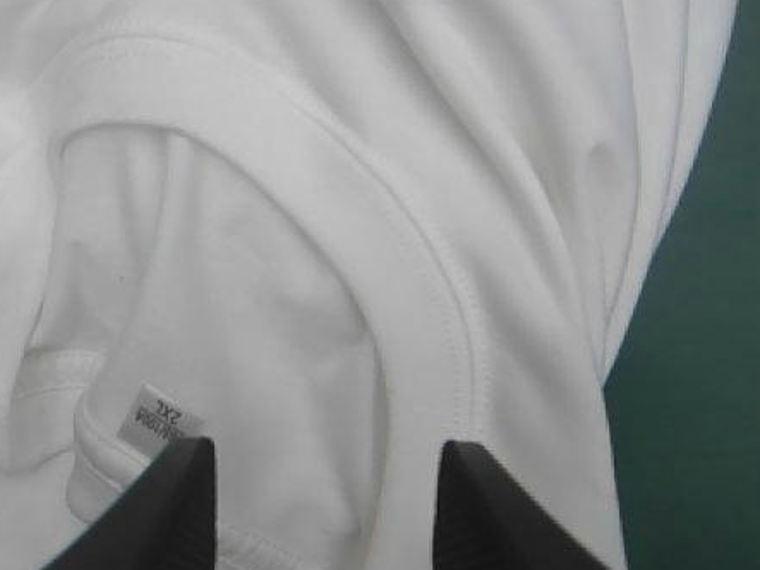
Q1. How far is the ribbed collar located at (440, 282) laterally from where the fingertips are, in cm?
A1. Right: 2.4 cm

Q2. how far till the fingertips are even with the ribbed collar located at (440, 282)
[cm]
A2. About 6.0 cm

